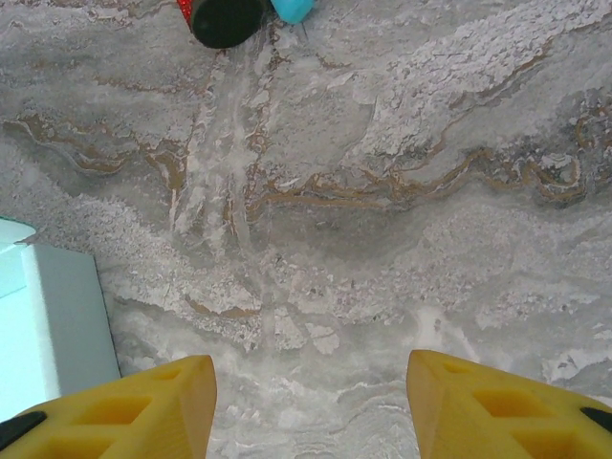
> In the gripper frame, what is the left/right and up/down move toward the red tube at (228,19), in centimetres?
4.0 left / 8.8 up
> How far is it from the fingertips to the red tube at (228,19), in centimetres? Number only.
17.3
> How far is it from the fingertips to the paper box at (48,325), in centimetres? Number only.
12.5
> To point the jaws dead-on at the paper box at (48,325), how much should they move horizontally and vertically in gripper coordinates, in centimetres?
10.9 left / 3.0 down
